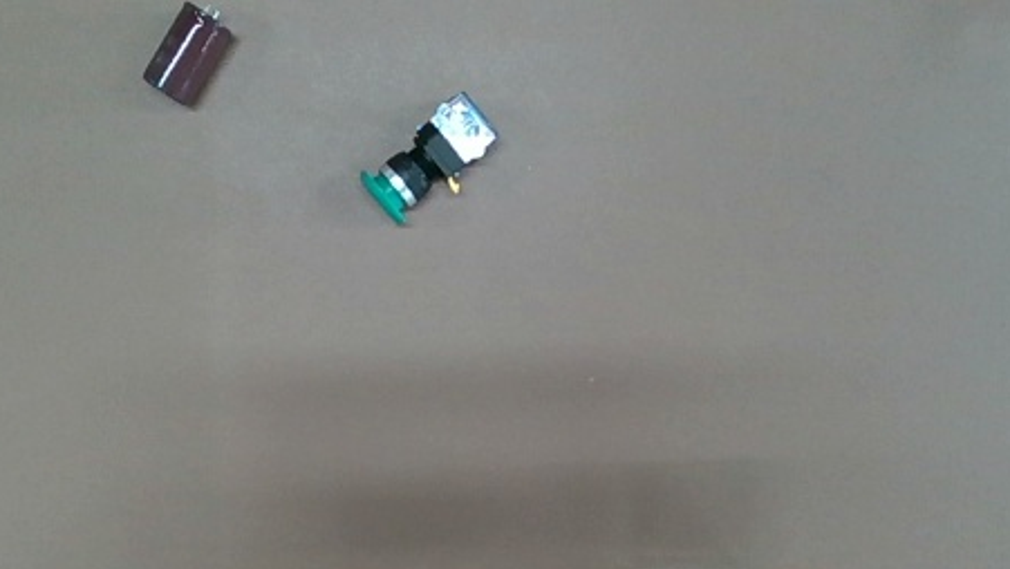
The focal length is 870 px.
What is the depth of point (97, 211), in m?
0.527
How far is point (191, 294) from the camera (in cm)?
53.6
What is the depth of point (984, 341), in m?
0.536
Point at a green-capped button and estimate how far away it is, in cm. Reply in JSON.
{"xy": [428, 166], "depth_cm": 50.1}
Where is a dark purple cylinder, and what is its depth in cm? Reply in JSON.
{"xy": [191, 52], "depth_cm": 49.2}
